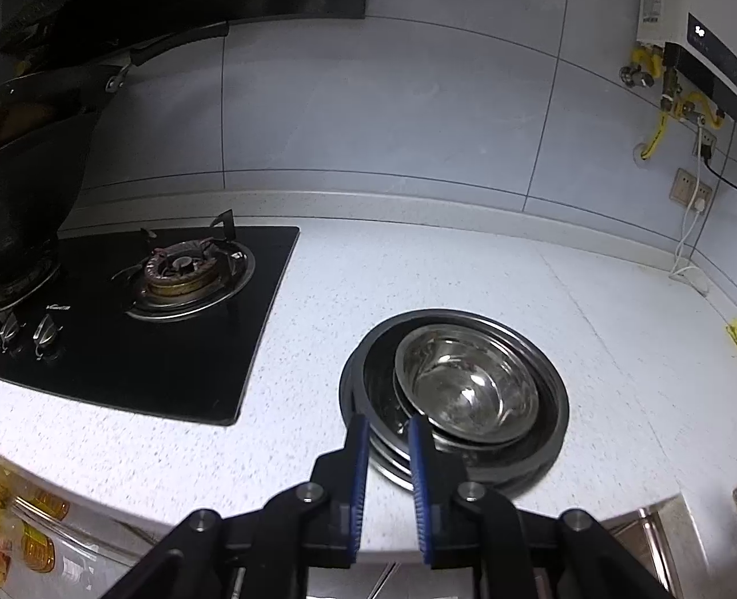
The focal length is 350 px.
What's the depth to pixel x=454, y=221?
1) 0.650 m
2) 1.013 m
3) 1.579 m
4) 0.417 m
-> 1
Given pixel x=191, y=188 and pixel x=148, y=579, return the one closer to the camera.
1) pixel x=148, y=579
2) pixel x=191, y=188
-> 1
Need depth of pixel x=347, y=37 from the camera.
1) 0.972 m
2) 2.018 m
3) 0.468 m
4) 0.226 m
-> 3
